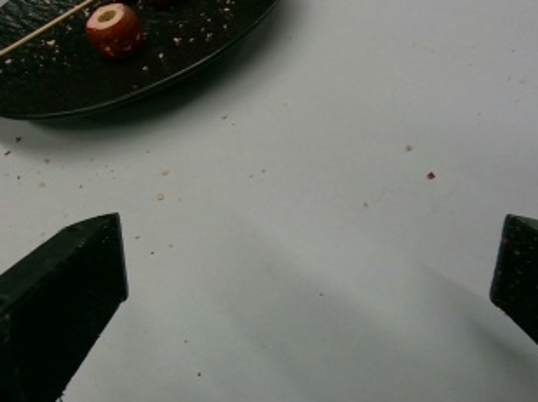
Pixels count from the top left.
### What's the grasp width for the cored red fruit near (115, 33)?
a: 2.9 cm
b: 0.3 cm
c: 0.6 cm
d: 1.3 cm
a: 2.9 cm

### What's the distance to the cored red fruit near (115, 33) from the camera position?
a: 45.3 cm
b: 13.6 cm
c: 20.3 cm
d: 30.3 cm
c: 20.3 cm

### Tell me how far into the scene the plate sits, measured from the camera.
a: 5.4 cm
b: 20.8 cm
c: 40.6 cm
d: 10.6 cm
b: 20.8 cm

